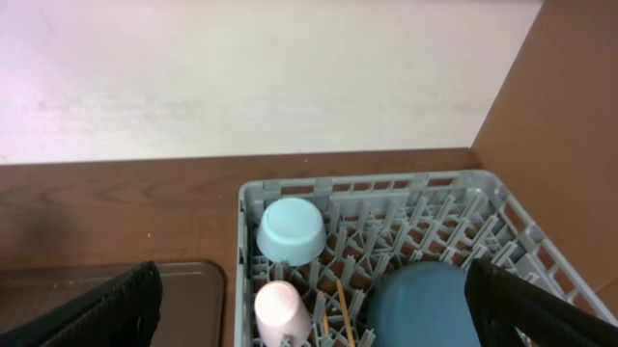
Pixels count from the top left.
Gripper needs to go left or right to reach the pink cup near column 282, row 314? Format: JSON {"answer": "left"}
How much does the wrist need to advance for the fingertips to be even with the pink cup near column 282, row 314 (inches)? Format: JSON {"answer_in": 8.1}
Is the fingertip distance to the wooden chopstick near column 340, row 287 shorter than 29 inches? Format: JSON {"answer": true}
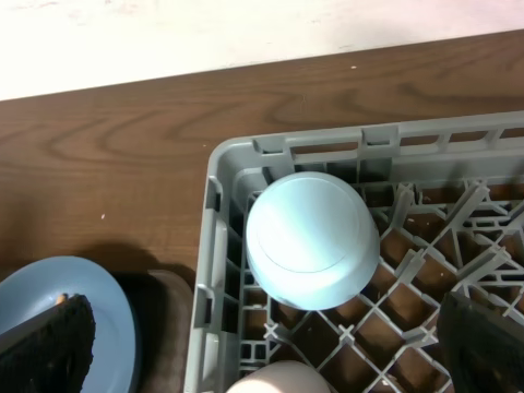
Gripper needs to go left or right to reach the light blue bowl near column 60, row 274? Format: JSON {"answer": "left"}
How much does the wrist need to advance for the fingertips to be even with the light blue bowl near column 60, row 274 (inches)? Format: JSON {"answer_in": 9.4}
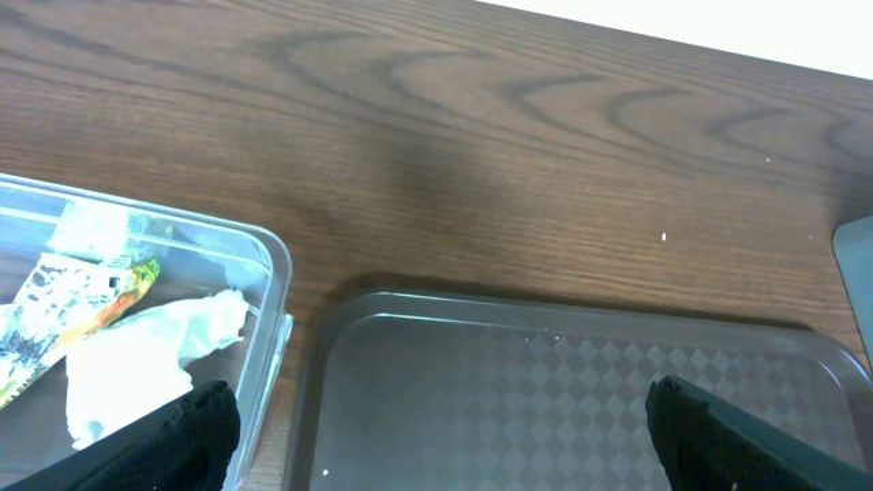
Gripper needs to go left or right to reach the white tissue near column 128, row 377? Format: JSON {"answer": "left"}
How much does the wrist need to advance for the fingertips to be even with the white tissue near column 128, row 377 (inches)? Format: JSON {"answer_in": 4.1}
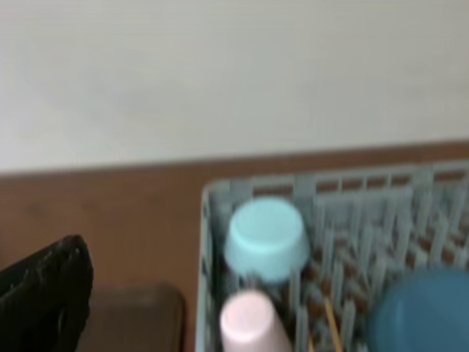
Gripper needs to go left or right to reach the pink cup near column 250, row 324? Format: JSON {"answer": "left"}
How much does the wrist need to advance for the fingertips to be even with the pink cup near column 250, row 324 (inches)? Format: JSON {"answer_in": 9.2}
